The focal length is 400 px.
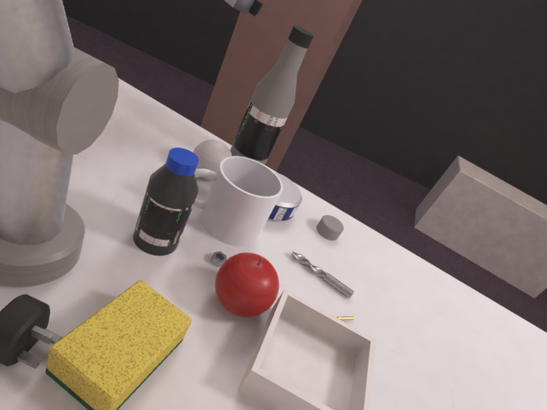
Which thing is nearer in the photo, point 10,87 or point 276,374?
point 10,87

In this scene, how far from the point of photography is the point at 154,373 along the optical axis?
1.100ft

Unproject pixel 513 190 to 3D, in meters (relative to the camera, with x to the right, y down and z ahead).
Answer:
(1.472, -0.086, 2.455)

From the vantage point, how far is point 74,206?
0.442 metres

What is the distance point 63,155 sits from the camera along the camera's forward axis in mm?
304

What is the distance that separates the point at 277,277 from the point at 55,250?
0.206m

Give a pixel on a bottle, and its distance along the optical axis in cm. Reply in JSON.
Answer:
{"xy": [167, 203], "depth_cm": 39.5}

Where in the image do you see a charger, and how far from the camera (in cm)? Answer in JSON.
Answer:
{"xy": [24, 330], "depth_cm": 28.1}

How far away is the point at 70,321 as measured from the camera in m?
0.340

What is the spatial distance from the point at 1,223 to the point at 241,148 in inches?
13.51

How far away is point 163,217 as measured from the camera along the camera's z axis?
40.5cm

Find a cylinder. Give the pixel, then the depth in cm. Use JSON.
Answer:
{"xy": [329, 227], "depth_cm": 58.5}

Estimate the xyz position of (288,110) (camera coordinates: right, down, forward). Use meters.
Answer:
(0.022, -0.137, 0.577)

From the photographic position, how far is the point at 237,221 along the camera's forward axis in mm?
476

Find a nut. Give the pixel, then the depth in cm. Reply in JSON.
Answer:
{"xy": [219, 256], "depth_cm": 46.9}

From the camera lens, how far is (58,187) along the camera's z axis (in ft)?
1.053

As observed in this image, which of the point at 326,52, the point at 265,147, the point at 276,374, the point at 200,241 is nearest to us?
the point at 276,374

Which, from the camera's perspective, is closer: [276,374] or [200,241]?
[276,374]

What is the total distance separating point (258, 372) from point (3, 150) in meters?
0.261

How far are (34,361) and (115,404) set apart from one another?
68 mm

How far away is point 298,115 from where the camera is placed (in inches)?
69.05
